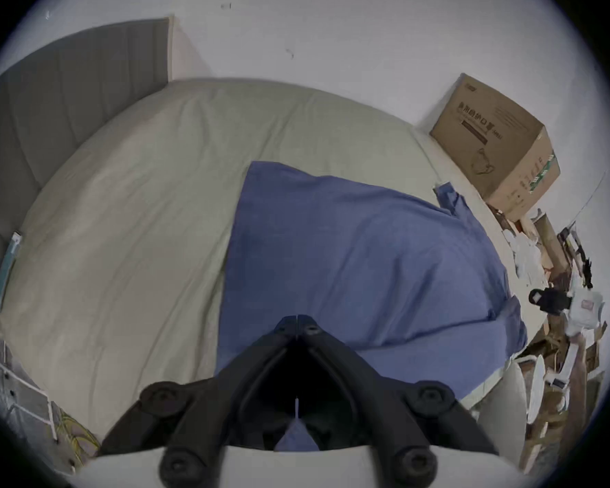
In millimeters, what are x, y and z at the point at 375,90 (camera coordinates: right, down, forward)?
(373, -780, 755)

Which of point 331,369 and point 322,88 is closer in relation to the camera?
point 331,369

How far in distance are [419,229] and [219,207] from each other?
0.332m

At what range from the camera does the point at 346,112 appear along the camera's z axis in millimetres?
609

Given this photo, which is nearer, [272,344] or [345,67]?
[272,344]

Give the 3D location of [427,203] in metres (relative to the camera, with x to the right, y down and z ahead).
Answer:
(0.273, -0.087, 0.374)

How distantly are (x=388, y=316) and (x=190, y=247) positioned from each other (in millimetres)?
246

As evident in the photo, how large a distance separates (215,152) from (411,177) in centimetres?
45.6

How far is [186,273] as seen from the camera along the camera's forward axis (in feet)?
0.595

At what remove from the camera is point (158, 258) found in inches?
7.03

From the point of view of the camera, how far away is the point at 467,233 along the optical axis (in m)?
0.374

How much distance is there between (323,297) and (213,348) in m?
0.123

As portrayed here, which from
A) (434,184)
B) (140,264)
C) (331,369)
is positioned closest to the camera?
(331,369)

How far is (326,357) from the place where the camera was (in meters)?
0.070

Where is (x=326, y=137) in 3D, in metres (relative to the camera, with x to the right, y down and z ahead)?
(0.056, -0.259, 0.429)

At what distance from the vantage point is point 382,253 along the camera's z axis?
0.865 ft

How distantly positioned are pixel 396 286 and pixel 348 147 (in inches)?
13.56

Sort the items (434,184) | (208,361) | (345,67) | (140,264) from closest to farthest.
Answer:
(208,361), (140,264), (434,184), (345,67)

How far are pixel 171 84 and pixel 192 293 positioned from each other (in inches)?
37.74

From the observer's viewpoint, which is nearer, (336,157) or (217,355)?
(217,355)

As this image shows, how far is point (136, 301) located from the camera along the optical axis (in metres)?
0.147

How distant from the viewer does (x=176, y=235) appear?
200 mm

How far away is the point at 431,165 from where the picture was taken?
55.8 centimetres
